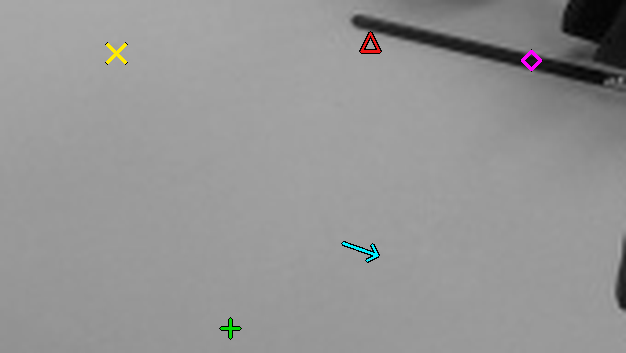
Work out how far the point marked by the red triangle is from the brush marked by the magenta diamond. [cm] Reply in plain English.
Approximately 7.2cm.
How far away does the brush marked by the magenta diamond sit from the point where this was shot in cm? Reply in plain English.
Approximately 38.1cm.
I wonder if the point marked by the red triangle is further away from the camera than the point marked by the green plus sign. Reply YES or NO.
YES
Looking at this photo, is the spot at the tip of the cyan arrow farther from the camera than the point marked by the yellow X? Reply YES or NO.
NO
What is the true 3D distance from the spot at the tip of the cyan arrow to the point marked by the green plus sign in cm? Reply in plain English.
5.9cm or so.
